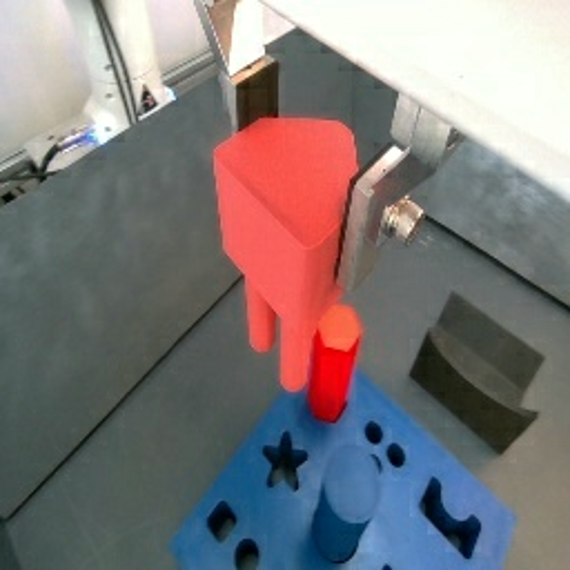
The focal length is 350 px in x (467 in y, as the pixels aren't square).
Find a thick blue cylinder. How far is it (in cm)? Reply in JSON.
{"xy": [350, 482], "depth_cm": 24.1}
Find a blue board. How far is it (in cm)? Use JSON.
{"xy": [433, 510], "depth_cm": 35.1}
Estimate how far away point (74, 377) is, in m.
0.396
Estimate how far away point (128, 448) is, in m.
0.404
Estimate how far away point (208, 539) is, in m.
0.312
